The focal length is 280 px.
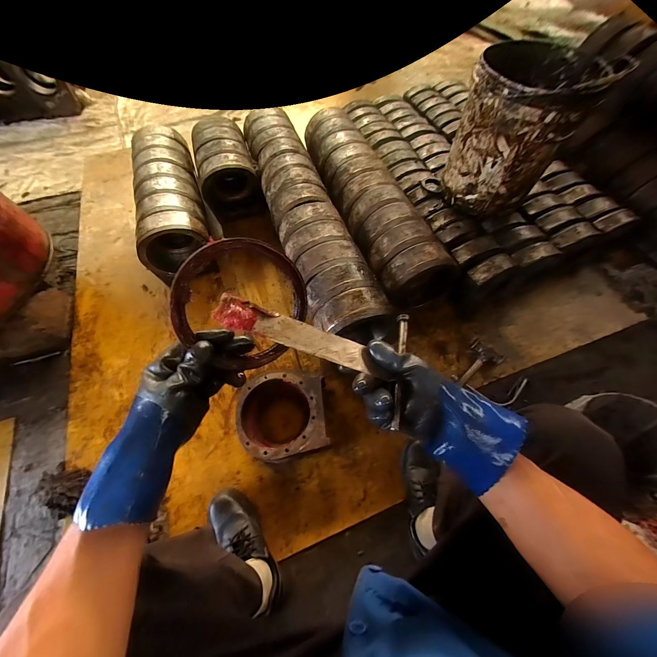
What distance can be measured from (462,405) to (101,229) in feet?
4.754

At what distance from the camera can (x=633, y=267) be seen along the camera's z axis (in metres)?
0.963

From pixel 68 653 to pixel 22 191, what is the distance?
179.1 centimetres

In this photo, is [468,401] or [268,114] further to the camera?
[268,114]

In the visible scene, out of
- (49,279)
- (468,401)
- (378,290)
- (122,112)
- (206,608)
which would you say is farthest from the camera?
(122,112)

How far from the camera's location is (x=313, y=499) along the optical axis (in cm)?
70.5

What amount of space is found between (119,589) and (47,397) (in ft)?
2.831

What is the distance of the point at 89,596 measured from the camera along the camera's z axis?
0.772ft

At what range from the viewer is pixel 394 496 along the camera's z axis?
2.316ft

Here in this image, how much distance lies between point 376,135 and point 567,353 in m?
1.041

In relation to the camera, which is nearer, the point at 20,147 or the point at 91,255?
the point at 91,255

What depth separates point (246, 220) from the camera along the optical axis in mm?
1158

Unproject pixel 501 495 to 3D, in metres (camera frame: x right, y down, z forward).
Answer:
(0.181, 0.174, 0.293)

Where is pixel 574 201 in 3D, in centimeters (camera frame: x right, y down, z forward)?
(79.5, -40.8, 90.3)

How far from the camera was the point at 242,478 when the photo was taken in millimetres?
733

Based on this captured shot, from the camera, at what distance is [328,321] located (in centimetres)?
72.7

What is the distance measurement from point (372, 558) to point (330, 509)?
13.5 centimetres

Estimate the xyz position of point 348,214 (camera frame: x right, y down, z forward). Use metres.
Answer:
(0.069, -0.397, 0.975)

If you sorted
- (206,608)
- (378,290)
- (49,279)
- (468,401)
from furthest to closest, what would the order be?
(49,279) > (378,290) > (206,608) > (468,401)

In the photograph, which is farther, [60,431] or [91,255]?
[91,255]

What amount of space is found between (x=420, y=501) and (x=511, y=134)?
0.886 m

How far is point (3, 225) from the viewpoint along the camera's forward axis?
2.403 ft

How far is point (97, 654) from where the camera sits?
8.97 inches
